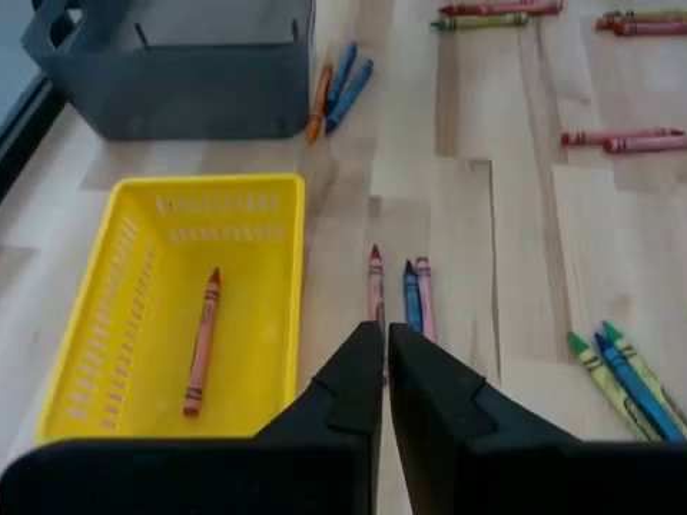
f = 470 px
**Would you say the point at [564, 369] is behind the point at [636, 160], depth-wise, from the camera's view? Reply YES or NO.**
NO.

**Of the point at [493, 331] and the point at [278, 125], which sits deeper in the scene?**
point at [278, 125]

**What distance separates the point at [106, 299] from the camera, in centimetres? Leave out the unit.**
25.0

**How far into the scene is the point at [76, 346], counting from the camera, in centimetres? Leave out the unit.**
22.4

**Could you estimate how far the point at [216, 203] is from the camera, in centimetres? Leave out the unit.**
28.4

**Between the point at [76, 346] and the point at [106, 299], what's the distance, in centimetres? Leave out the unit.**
3.3

